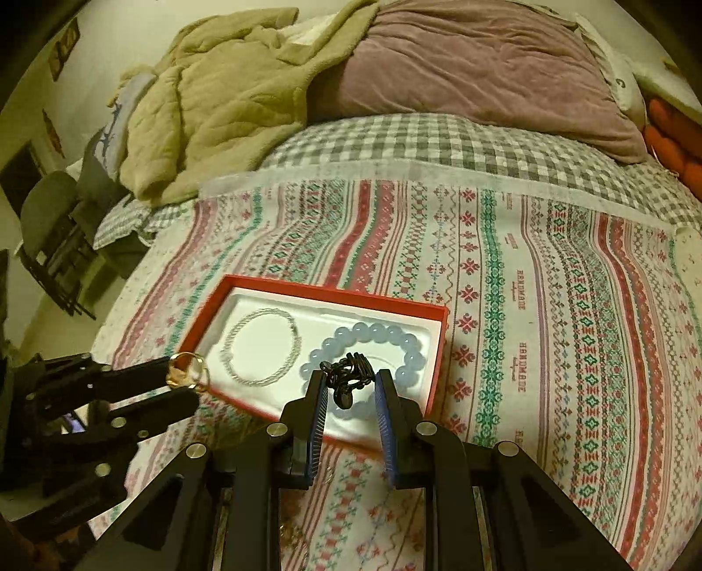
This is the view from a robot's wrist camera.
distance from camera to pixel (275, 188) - 34.0 cm
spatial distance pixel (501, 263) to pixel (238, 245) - 30.4 cm
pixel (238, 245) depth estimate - 31.9 cm
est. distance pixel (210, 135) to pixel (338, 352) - 59.9 cm
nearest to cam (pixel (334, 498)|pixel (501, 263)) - Pixel (334, 498)
